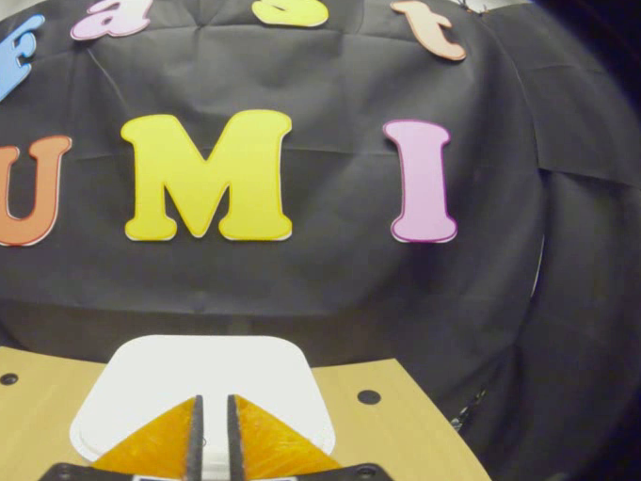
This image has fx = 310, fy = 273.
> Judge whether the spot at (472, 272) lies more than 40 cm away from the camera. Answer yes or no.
Yes.
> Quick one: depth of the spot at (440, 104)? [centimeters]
~60.8 cm.
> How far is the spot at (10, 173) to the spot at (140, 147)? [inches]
~14.9 in.
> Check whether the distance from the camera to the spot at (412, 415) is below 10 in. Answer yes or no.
No.
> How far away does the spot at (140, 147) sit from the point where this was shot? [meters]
~0.510 m.
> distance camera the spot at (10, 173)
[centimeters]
~41.7 cm.
